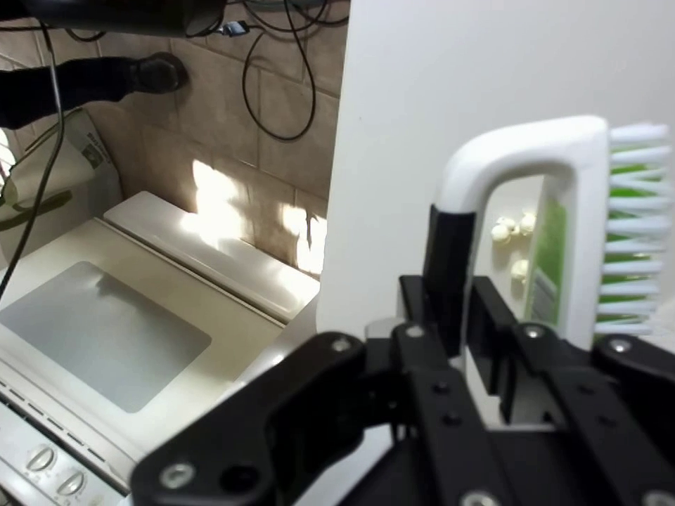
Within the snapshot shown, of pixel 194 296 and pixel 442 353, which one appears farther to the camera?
pixel 194 296

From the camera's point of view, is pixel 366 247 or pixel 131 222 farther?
pixel 131 222

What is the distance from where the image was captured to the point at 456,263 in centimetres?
14.7

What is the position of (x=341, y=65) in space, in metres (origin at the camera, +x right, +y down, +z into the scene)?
(0.009, -0.443, 1.218)

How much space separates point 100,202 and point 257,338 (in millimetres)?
913

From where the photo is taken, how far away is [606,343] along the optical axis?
0.389 feet

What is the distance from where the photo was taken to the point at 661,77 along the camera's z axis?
10.53 inches

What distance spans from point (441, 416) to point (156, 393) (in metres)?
1.30

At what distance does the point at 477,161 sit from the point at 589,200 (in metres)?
0.03

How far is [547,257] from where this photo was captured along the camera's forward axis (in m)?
0.16

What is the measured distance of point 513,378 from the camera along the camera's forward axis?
0.12 metres

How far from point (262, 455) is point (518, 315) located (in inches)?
13.27

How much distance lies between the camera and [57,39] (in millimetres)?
1660

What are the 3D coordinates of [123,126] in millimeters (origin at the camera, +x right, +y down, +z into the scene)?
(-730, -433, 1783)

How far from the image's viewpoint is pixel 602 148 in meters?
0.14

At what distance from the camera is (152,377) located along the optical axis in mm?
1296

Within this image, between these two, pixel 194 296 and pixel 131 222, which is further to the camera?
pixel 131 222

